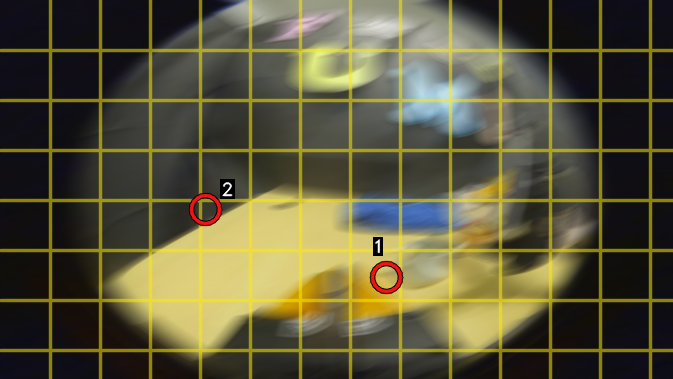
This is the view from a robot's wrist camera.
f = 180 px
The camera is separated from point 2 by 26.5 inches.
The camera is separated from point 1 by 10.0 inches.
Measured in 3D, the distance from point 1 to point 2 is 33.6 inches.
